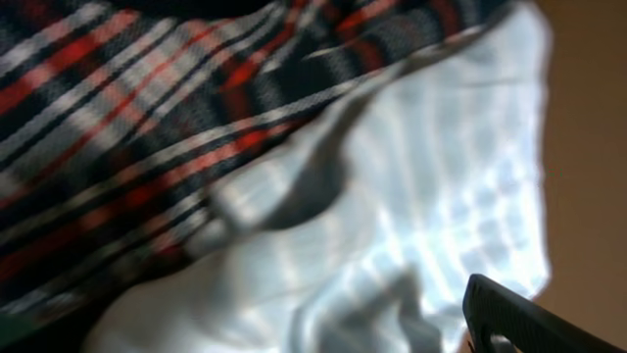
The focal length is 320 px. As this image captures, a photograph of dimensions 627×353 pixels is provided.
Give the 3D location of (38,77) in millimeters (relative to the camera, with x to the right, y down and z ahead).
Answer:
(-76, -27, 87)

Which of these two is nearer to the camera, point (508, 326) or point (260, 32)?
point (508, 326)

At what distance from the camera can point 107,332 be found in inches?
2.87

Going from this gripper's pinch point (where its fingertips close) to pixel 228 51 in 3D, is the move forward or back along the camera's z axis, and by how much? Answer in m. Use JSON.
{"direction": "forward", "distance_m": 0.019}

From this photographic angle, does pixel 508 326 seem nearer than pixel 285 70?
Yes

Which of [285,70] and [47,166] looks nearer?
[47,166]

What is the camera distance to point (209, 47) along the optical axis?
0.11 meters

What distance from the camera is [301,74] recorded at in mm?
114

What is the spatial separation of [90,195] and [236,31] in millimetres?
75

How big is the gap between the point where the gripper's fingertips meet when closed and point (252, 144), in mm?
51

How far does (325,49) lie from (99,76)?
7.6 centimetres

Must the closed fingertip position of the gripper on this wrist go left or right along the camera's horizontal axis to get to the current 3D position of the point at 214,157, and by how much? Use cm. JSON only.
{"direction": "left", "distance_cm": 3.2}

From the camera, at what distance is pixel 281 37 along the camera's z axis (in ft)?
0.41

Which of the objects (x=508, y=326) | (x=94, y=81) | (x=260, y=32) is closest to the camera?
(x=508, y=326)

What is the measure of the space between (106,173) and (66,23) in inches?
1.72

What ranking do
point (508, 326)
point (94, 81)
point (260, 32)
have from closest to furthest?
point (508, 326) < point (94, 81) < point (260, 32)

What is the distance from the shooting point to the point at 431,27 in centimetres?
13.1

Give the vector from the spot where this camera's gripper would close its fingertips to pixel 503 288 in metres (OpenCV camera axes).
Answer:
(0.049, -0.005, -0.015)

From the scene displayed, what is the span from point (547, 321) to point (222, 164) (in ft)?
0.31

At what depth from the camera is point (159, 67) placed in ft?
0.35

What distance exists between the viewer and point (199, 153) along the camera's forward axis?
0.10 meters

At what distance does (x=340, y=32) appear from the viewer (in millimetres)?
124

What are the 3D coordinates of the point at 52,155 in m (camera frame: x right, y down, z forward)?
(-0.074, -0.006, 0.089)

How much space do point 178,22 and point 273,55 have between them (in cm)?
3.4

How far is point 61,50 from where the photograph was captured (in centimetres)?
8.9

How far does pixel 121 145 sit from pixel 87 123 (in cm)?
1.1

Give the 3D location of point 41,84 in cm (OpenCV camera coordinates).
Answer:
(-7.6, -2.6, 8.7)
